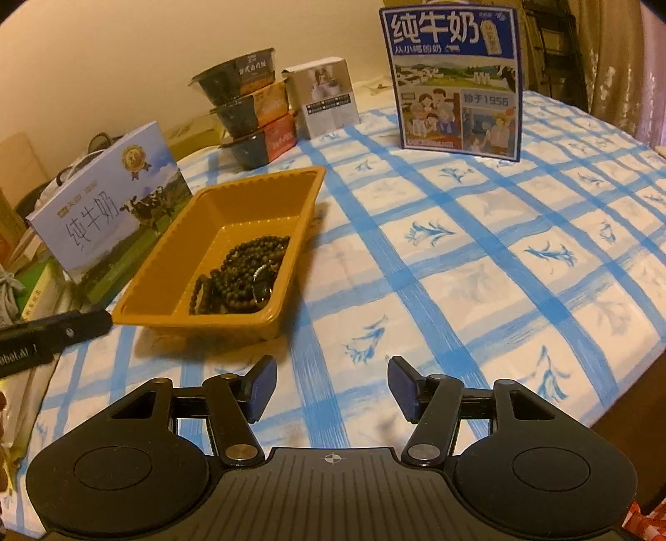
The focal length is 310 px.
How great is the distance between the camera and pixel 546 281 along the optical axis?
26.7 centimetres

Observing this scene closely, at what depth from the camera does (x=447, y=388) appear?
0.086 meters

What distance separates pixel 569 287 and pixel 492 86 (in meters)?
0.352

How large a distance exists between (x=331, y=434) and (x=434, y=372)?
9.6cm

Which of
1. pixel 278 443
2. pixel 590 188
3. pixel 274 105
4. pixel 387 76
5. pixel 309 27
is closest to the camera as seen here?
pixel 278 443

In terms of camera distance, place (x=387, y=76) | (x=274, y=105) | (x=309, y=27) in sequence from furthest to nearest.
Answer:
(x=387, y=76) → (x=309, y=27) → (x=274, y=105)

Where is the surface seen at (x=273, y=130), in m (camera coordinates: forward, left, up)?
(0.628, 0.132, 0.354)

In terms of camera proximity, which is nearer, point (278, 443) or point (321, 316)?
point (278, 443)

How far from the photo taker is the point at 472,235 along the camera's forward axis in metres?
0.340

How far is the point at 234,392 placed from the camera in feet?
0.300

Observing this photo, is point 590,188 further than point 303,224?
Yes

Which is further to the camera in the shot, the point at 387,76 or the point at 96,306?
the point at 387,76

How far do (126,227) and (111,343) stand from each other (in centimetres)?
19.8

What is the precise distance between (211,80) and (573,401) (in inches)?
29.38

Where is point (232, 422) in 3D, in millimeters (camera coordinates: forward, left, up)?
(69, 24, -33)

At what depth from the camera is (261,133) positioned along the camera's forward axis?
0.607m

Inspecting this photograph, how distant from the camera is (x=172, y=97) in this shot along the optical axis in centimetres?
98.9

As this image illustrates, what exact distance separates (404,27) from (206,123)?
0.788 meters

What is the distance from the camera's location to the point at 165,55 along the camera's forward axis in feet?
2.811

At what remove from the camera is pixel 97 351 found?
0.353m

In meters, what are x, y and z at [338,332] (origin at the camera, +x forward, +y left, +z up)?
(0.289, -0.006, -0.042)

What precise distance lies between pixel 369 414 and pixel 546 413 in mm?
176

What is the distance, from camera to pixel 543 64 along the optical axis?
975 mm
